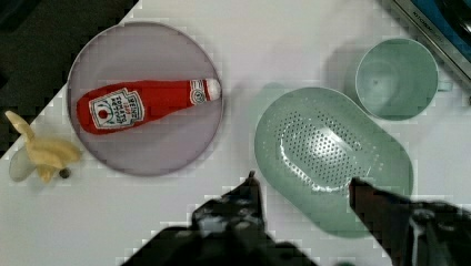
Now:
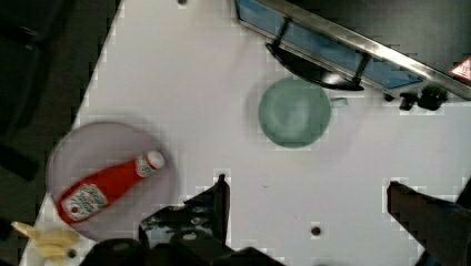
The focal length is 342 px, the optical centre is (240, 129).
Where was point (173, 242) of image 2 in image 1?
on the gripper
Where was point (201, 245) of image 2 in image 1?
on the gripper
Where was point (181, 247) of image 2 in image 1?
on the gripper
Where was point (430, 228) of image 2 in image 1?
on the gripper
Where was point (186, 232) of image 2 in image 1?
on the gripper
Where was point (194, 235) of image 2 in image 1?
on the gripper
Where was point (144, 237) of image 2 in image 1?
on the gripper
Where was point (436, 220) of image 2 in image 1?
on the gripper
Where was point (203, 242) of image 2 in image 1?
on the gripper
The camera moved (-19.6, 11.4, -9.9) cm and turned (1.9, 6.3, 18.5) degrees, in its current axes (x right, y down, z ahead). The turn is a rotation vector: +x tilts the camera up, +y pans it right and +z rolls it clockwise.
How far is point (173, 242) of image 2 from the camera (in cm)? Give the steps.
In image 1: it moves with the camera, so can't triangulate
Depth by eye ≈ 10.5 cm
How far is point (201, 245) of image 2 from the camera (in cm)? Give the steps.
In image 1: it moves with the camera, so can't triangulate
Depth by eye ≈ 9.8 cm
